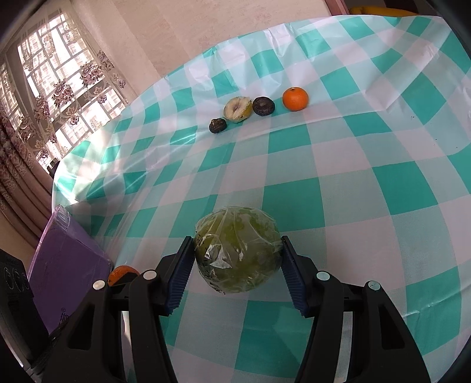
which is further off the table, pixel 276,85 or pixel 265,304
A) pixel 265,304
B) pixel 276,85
B) pixel 276,85

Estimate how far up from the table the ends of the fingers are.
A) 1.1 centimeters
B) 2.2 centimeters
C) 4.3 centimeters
B) 2.2 centimeters

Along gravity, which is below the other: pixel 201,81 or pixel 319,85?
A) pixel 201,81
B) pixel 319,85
B) pixel 319,85

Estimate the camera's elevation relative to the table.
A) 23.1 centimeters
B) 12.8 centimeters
B) 12.8 centimeters

